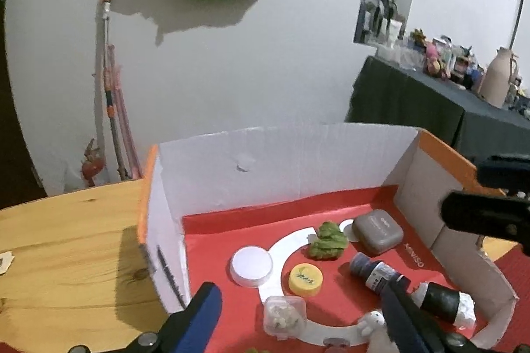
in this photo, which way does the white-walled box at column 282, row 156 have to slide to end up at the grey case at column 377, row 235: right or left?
right
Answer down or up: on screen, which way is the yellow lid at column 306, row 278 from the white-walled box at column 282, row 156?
down
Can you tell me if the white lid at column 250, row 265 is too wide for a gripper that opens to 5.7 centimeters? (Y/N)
N
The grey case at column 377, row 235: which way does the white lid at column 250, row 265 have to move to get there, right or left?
right
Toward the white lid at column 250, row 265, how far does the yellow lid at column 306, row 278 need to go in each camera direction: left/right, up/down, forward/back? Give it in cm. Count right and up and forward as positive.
[-5.0, 1.1, 0.4]
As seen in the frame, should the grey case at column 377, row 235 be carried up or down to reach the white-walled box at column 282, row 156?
up
